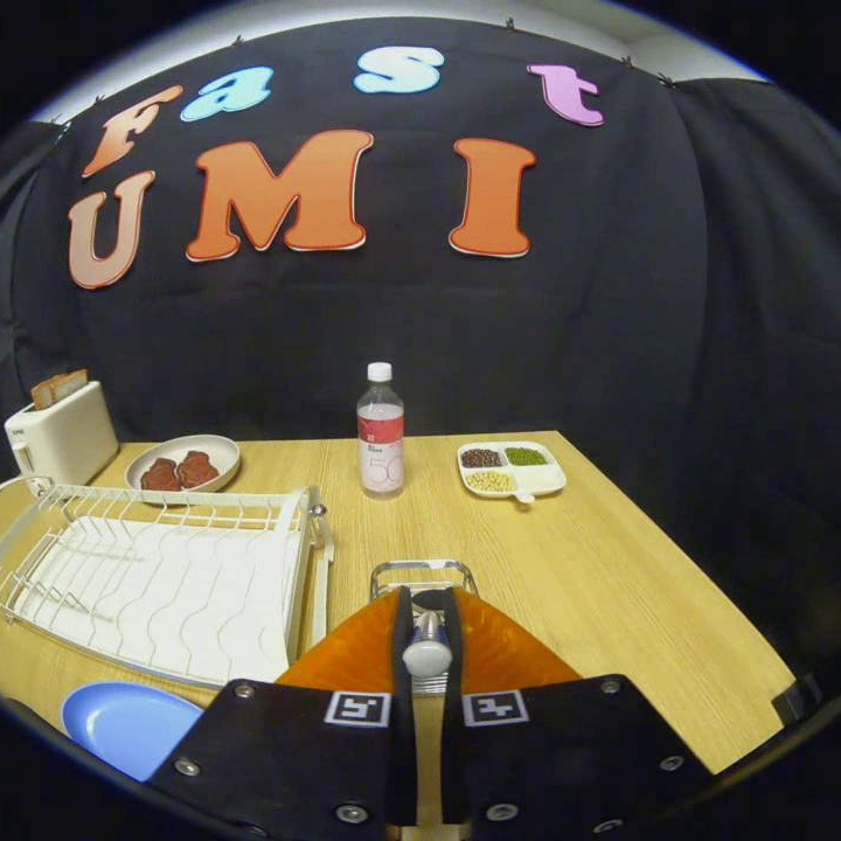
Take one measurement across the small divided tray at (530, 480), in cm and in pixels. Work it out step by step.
Real span ≈ 14.7 cm
Edges: (460, 471), (563, 471)
Apparent span = 563 - 460 = 103 px
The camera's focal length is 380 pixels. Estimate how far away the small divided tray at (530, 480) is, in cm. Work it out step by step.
Depth = focal length × real span / apparent span = 380 × 14.7 / 103 = 54.2 cm
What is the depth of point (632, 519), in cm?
42.2
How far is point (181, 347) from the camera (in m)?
0.615
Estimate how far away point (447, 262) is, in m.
0.612
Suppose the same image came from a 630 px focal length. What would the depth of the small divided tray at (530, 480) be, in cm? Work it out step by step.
Depth = focal length × real span / apparent span = 630 × 14.7 / 103 = 89.9 cm
